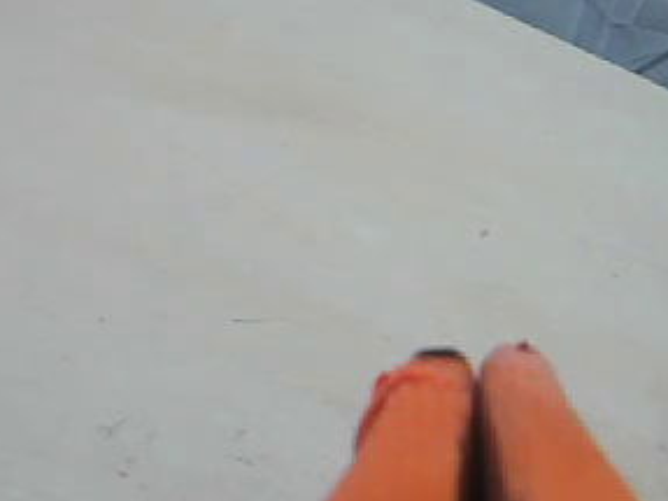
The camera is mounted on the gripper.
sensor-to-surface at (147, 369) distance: 0.36 metres
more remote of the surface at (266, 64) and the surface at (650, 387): the surface at (266, 64)
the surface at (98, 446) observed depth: 0.34 metres
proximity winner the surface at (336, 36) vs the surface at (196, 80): the surface at (196, 80)
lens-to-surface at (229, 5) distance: 0.56 metres
